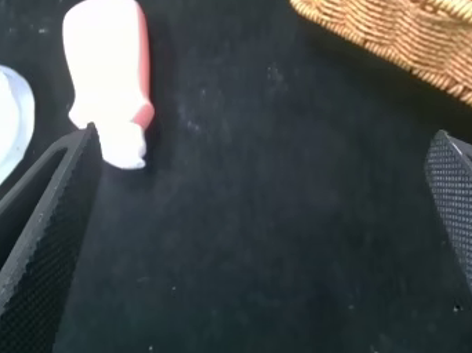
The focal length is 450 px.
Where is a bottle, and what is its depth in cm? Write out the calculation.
Position in the image: (105, 25)
Edges: (74, 85), (148, 79)
Apparent size = √((148 - 74)² + (85 - 79)²) = 74 px
Real size ≈ 4.8 cm
Distance from the camera = focal length × real size / apparent size = 450 × 4.8 / 74 = 29.2 cm
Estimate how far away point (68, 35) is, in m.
0.294
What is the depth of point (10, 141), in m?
0.283
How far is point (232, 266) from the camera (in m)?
0.245
